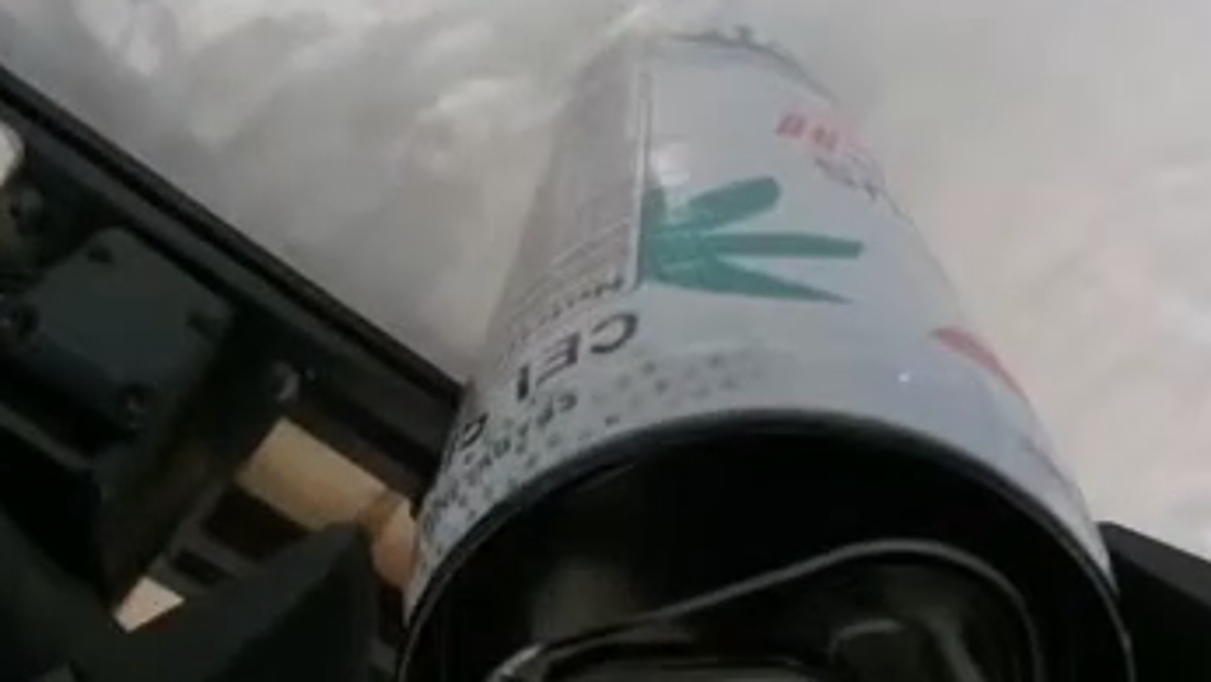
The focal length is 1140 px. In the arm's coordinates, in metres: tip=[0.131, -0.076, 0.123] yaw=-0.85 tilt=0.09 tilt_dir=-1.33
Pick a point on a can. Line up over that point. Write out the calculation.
Can: pixel (764, 680)
Spot straight below the gripper: (720, 575)
Offset right in the picture ≈ 0.000 m
Offset up in the picture ≈ 0.000 m
Picture right, in the arm's axes = (cos(yaw), sin(yaw)) = (cos(-0.85), sin(-0.85)) = (0.660, -0.751)
Picture up, in the arm's axes = (-sin(yaw), cos(yaw)) = (0.751, 0.660)
Move = offset right · picture right + offset up · picture up = 0.000 · (0.660, -0.751) + 0.000 · (0.751, 0.660) = (0.000, 0.000) m
New position = tip + move = (0.131, -0.076) + (0.000, 0.000) = (0.131, -0.076) m
Length of the move = √(0.000² + 0.000²) = 0.000 m
Lined up already (within 0.02 m)? 0.000 < 0.02, so yes
